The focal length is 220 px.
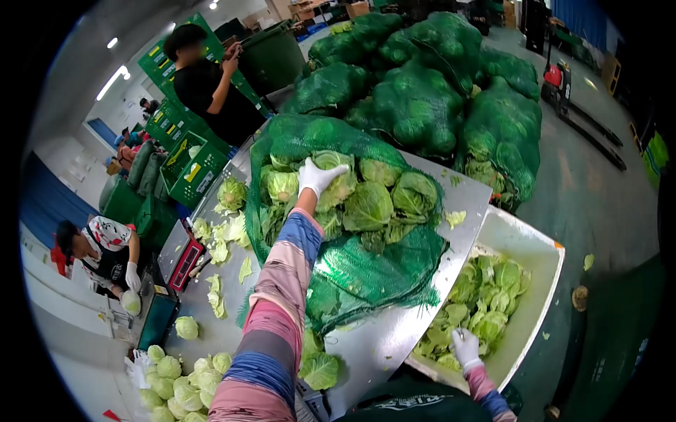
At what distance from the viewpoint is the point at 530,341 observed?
448mm

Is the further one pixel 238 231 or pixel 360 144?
pixel 238 231

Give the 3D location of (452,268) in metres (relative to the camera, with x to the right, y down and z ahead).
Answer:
(0.321, 0.165, 0.587)

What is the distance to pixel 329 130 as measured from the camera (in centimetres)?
64.1

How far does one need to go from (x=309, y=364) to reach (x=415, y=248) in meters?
0.489

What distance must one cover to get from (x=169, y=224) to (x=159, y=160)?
1106 millimetres

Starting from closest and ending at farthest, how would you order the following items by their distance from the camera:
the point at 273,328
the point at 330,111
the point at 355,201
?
the point at 273,328 < the point at 355,201 < the point at 330,111

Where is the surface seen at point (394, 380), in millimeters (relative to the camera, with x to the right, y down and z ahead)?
(140, 489, 486)

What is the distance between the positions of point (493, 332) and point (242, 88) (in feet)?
10.762

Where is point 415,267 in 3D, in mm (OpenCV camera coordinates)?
(205, 157, 611)

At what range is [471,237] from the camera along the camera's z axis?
1.987 ft

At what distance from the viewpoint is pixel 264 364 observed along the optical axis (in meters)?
0.178

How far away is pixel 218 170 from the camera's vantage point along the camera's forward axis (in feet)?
3.776

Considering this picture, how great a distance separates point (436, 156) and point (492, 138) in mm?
294

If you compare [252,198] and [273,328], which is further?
[252,198]

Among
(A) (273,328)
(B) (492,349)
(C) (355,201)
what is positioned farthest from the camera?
(B) (492,349)

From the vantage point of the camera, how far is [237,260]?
811 mm

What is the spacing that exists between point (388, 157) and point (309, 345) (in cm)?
63.7

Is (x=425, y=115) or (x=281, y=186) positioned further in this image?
(x=425, y=115)

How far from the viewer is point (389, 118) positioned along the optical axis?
0.866 metres

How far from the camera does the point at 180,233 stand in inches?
33.31

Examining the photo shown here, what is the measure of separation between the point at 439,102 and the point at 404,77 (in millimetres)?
208

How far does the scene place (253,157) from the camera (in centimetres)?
84.6
